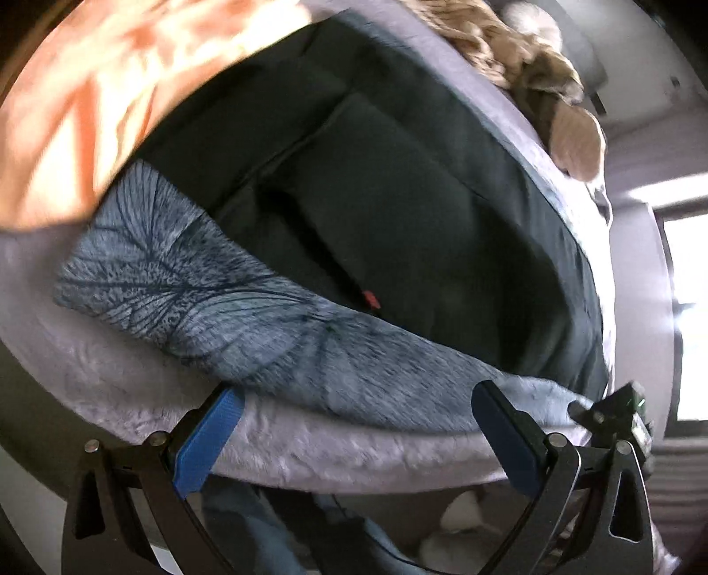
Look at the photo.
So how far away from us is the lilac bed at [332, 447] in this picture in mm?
127 mm.
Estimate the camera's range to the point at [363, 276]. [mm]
127 mm.
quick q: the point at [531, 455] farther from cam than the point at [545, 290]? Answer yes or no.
No.
